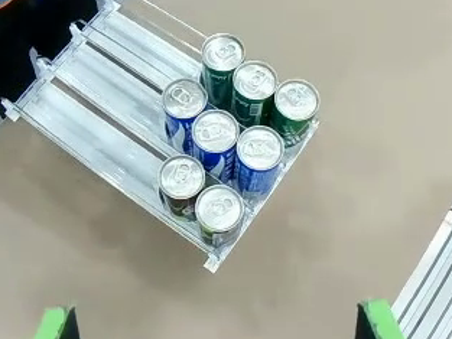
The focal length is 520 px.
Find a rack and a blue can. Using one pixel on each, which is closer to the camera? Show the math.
Rack: at (93, 101), depth: about 73.1 cm
Blue can: at (260, 152), depth: about 56.1 cm
Compare the depths: 56.1 < 73.1
Closer to the camera: blue can
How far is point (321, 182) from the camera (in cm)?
69.8
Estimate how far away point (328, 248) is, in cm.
66.8
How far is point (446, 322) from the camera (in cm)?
75.7
